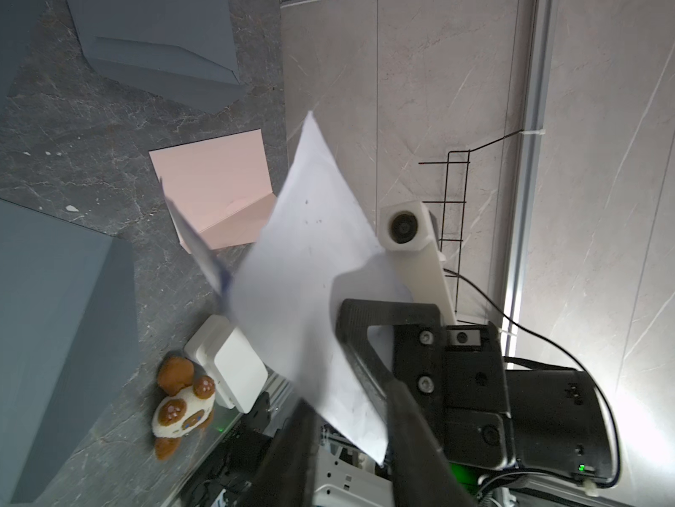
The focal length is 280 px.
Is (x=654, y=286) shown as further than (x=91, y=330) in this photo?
Yes

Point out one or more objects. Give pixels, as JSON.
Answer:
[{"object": "white envelope", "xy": [313, 245]}]

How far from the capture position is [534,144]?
1.579ft

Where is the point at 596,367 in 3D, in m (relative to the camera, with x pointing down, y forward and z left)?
(0.216, 0.553, -0.526)

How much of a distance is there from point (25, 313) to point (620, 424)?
3.085ft

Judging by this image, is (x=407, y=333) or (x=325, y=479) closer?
(x=407, y=333)

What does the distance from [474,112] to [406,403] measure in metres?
0.591

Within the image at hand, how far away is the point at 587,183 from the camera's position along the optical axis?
1.593ft

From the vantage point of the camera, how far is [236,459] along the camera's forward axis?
47.5 cm

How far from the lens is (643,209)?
46.4 cm

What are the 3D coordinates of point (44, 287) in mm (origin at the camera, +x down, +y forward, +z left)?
(27, 264, 256)

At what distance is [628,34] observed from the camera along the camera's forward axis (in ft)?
1.367

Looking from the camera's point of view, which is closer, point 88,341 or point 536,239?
point 88,341

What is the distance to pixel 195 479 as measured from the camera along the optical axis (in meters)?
0.439

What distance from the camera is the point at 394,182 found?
0.621 meters

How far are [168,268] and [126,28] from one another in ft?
0.814

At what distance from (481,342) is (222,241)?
0.400 metres

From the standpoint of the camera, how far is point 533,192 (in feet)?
1.641
